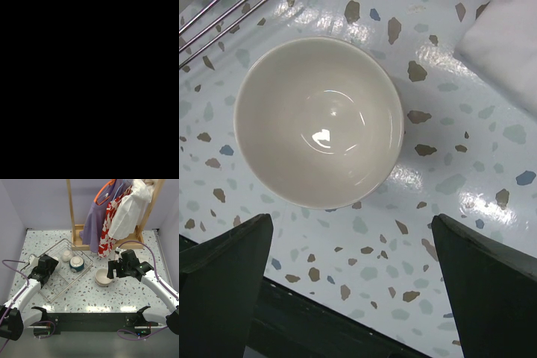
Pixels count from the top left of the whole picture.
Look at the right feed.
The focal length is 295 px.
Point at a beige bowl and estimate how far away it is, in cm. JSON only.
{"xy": [318, 120], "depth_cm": 25.5}
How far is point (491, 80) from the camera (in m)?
0.23
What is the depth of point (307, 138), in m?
0.26
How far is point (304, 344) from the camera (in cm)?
36.7
